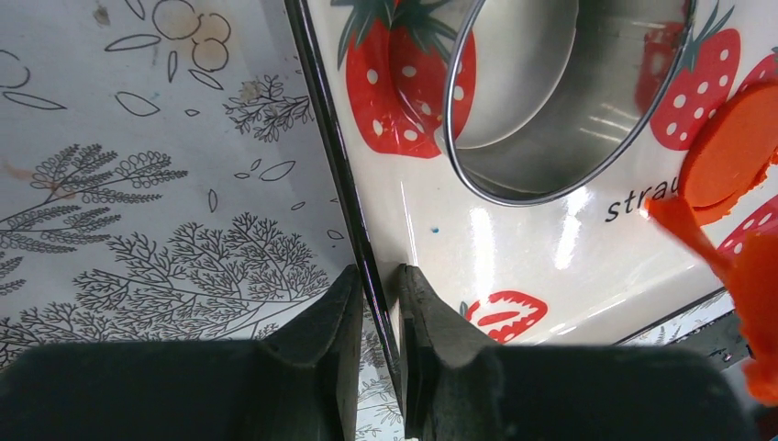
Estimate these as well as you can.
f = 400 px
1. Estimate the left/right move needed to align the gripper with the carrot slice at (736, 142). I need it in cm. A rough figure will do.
Right 17 cm
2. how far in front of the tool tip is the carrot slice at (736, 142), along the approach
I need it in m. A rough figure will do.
Approximately 0.07 m
